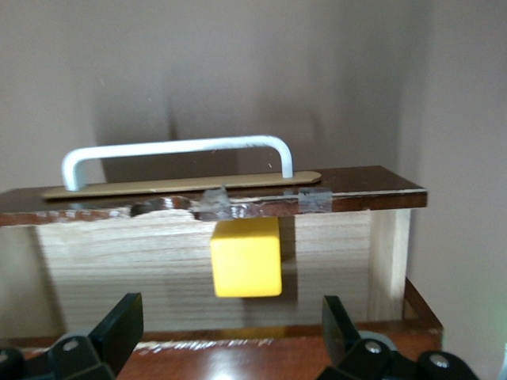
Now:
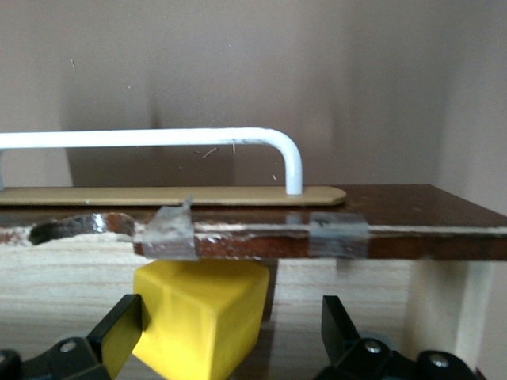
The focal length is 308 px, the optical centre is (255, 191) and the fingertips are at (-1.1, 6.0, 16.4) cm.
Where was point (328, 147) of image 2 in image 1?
[311, 141]
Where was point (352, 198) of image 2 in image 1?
[326, 177]
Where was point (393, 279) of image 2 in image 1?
[358, 233]
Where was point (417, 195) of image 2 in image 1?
[367, 173]
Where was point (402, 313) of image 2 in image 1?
[366, 256]
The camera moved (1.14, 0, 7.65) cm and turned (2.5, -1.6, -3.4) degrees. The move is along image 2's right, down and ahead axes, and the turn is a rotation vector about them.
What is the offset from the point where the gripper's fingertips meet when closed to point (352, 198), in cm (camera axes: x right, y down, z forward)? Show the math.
Match in image 1: (326, 177)
Lens distortion: small
Corrected for the turn = (326, 177) rotated by (-2.5, 1.6, 3.4) degrees = (335, 195)
Shift in x = 335 - 352 = -17 px
Pixels from centre = 335 - 255 = 80 px
Depth = (focal length · move right - pixels from centre · move ahead) / shift = (308 · 1.14 - 80 · 7.65) / (-17) = (351.12 - 612) / (-17) = -260.88 / (-17) = 15.3 cm
Right of the camera = (x - centre x) · depth / focal length = (352 - 255) · 15.3 / 308 = 4.8 cm
Down from the camera = (y - centre y) · depth / focal length = (198 - 191) · 15.3 / 308 = 0.3 cm
From the fingertips = (right, down, depth) - fingertips = (4.8, 0.3, 15.3) - (-1.1, 6.0, 16.4) = (5.9, -5.7, -1.1) cm
Is that point where the fingertips would close? no
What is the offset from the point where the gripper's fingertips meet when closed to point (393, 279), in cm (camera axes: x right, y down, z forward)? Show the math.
Match in image 1: (358, 233)
Lens distortion: small
Corrected for the turn = (358, 233) rotated by (-2.5, 1.6, 3.4) degrees = (365, 254)
Shift in x = 365 - 393 = -28 px
Pixels from centre = 365 - 255 = 110 px
Depth = (focal length · move right - pixels from centre · move ahead) / shift = (308 · 1.14 - 110 · 7.65) / (-28) = (351.12 - 841.5) / (-28) = -490.38 / (-28) = 17.5 cm
Right of the camera = (x - centre x) · depth / focal length = (393 - 255) · 17.5 / 308 = 7.8 cm
Down from the camera = (y - centre y) · depth / focal length = (279 - 191) · 17.5 / 308 = 5.0 cm
From the fingertips = (right, down, depth) - fingertips = (7.8, 5.0, 17.5) - (-1.1, 6.0, 16.4) = (8.9, -1.0, 1.1) cm
Is that point where the fingertips would close? no
